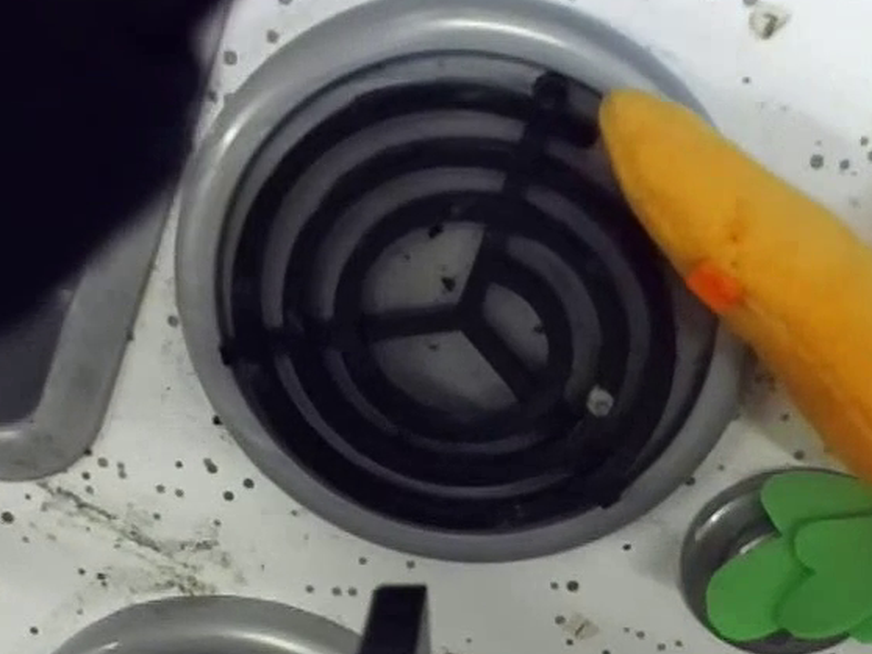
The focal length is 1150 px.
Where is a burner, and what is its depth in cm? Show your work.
Pixel: (474, 390)
Opposite edges: (378, 3), (515, 557)
Size in the image = √((515 - 378)² + (557 - 3)²) = 571 px
Actual size ≈ 12.5 cm
Distance = focal length × actual size / size in the image = 1150 × 12.5 / 571 = 25.2 cm
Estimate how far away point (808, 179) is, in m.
0.240
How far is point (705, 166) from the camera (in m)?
0.210
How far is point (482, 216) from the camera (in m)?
0.240
